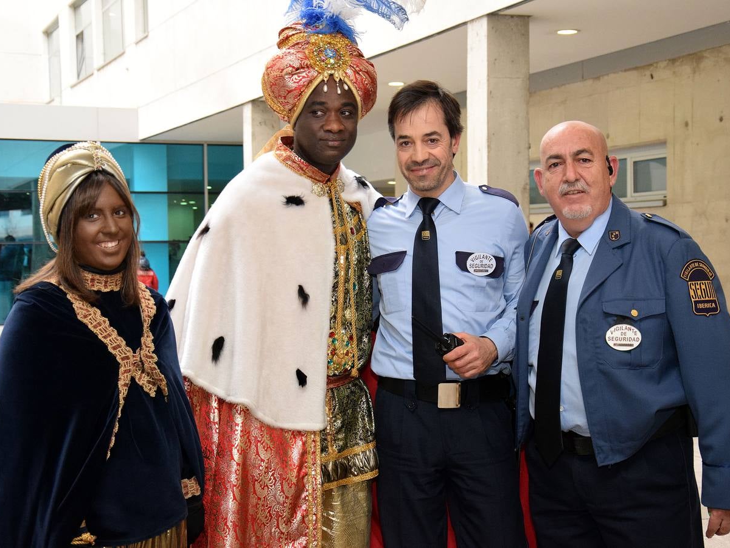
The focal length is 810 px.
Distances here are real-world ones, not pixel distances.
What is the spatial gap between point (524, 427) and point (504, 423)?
13 cm

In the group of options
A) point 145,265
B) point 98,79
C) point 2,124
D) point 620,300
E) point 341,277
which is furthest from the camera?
point 98,79

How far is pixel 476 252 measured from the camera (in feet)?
9.93

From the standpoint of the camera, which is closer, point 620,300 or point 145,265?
point 620,300

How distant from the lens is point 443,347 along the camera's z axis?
2843 millimetres

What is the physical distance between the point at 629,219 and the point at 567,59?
7250 mm

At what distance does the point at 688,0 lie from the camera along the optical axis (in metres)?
6.99

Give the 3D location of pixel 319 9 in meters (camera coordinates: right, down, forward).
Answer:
(-0.17, -1.01, 3.12)

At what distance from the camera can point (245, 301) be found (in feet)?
9.53

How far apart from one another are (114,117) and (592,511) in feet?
54.7

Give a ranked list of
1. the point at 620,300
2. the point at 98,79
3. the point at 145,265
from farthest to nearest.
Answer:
the point at 98,79 > the point at 145,265 > the point at 620,300

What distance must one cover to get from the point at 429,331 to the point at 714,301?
965mm

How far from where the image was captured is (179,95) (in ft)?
50.9

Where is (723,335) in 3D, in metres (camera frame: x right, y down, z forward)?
(1.10, 0.19, 2.49)

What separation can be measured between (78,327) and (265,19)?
1030 cm

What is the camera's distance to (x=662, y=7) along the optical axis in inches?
284

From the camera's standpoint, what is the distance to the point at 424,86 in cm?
308

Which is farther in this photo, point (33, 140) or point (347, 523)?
point (33, 140)

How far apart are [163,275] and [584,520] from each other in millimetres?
16891

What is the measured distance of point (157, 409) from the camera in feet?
7.95

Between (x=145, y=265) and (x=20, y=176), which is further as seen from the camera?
(x=20, y=176)

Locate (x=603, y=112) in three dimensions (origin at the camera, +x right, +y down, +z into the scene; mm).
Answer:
(2867, -1939, 9753)

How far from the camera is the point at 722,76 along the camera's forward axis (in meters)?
8.44
